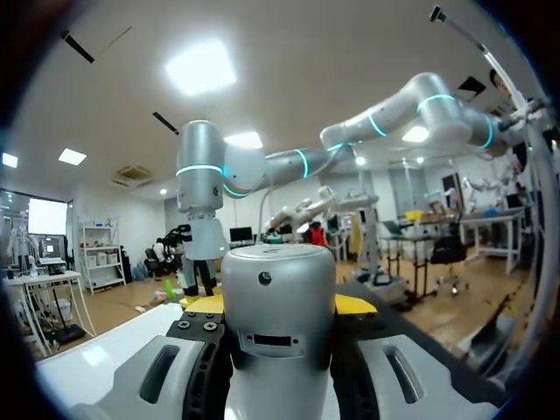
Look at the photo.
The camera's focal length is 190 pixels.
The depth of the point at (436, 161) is 374 cm.
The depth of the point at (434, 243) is 164 cm.
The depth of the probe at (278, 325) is 6 cm.
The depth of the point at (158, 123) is 196 cm.
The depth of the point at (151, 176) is 350 cm.
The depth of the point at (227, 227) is 491 cm.
